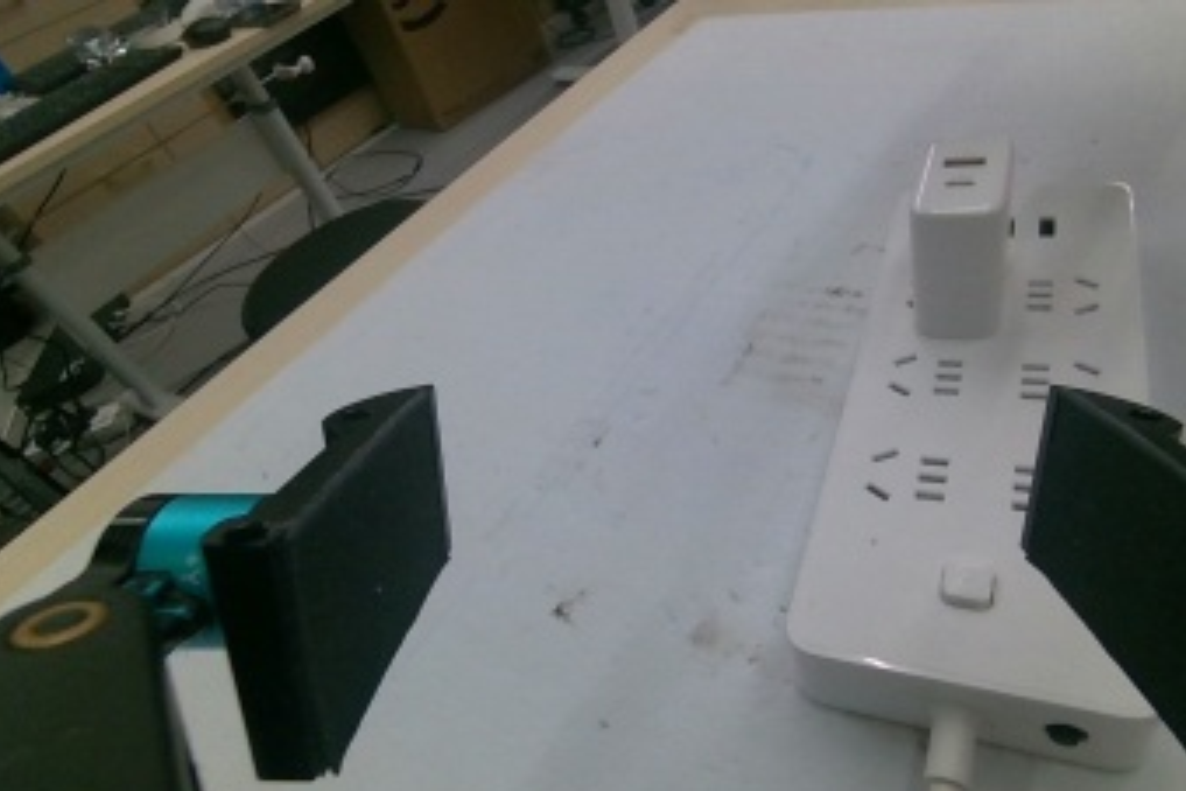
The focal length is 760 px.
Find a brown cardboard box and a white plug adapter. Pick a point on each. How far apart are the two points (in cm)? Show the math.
Brown cardboard box: at (449, 50), depth ≈ 244.0 cm
White plug adapter: at (960, 208), depth ≈ 22.4 cm
Offset in the image plane ≈ 138.2 cm
Depth offset = 244.0 − 22.4 = 221.6 cm
Straight-line distance = √(offset in the image plane² + depth offset²) = √(138.2² + 221.6²) = 261.2 cm
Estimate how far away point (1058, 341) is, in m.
0.243
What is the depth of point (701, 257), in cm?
38.1
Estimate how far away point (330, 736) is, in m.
0.071
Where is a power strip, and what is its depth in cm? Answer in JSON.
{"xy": [932, 628], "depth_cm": 18.7}
